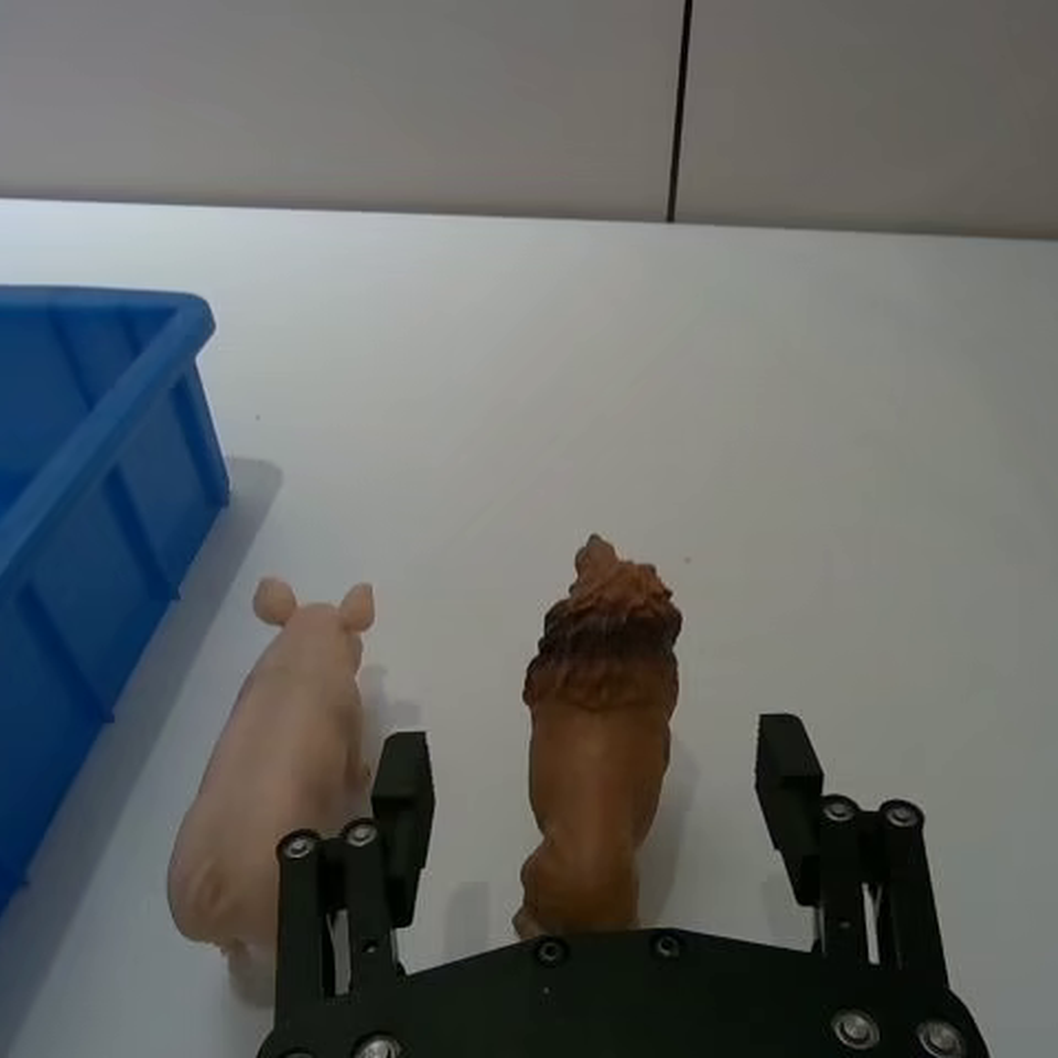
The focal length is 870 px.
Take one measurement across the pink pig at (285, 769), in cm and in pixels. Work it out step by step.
Real size ≈ 8.3 cm
Edges: (227, 952), (339, 604)
Size in the image = √((339 - 227)² + (952 - 604)²) = 366 px
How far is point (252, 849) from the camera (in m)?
0.164
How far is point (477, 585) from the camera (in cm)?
29.0
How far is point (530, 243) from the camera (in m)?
0.482
